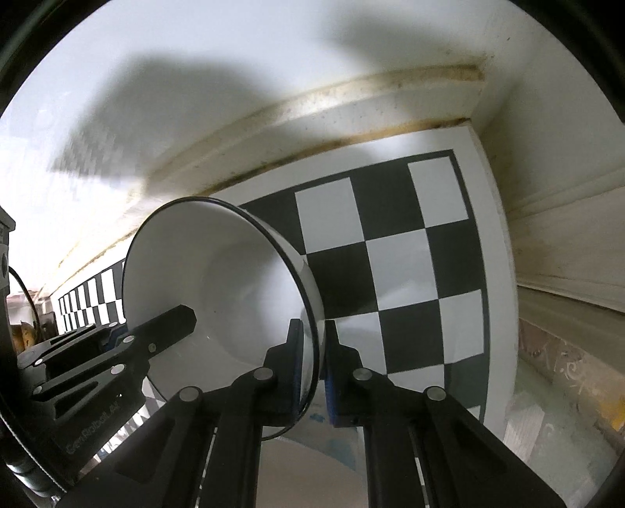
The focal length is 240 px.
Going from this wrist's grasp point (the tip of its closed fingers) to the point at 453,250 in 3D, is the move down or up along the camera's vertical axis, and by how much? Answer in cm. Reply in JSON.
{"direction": "up", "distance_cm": 4.5}

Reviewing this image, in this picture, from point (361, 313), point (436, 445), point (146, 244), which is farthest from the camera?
point (361, 313)

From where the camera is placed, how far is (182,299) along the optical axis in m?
0.15

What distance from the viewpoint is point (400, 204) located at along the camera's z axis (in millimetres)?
161

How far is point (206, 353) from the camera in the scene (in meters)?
0.15

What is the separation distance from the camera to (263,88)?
0.364 ft

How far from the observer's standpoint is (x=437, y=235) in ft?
0.50

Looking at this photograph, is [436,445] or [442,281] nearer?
[436,445]

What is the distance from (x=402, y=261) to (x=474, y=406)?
0.479 ft

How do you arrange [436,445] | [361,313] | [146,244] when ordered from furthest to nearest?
[361,313] > [146,244] > [436,445]

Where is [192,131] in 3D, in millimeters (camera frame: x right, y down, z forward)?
(-80, -89, 133)

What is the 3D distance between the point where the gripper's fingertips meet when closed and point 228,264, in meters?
0.07

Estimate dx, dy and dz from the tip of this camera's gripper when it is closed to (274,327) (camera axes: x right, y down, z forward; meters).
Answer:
(-0.026, 0.007, 0.029)

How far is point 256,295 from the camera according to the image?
15.8 cm

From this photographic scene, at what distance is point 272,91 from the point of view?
11.5 centimetres

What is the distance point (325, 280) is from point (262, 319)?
0.05m

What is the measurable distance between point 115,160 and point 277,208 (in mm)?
143

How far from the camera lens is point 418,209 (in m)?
0.16

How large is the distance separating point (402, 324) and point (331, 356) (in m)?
0.09

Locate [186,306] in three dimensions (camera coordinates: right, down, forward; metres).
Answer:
(-0.089, 0.031, 0.155)

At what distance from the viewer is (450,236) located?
151 millimetres

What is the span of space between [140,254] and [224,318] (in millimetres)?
74

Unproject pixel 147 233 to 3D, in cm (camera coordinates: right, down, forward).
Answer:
(-9.6, -1.7, 11.8)

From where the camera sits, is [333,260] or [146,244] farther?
[333,260]

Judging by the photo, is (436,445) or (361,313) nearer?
(436,445)

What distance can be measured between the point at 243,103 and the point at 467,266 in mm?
186

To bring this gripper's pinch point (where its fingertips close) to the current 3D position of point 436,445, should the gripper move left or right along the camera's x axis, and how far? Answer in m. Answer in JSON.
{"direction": "right", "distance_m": 0.033}
